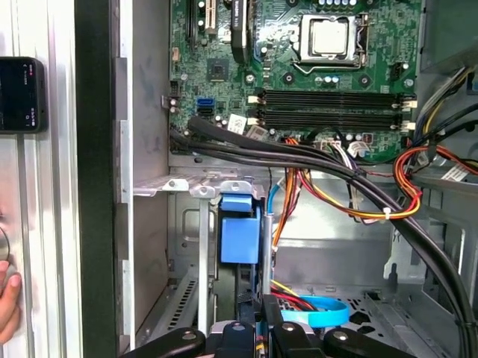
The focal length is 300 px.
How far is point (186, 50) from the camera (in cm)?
29.8
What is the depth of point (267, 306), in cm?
13.3
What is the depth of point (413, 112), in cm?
29.3
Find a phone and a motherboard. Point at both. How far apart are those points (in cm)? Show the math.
Phone: at (22, 74), depth ≈ 31.1 cm
Motherboard: at (317, 71), depth ≈ 29.5 cm
Difference across the image ≈ 31.0 cm
Depth difference = 31.1 − 29.5 = 1.6 cm
Straight-line distance = √(difference across the image² + depth difference²) = √(31.0² + 1.6²) = 31.0 cm
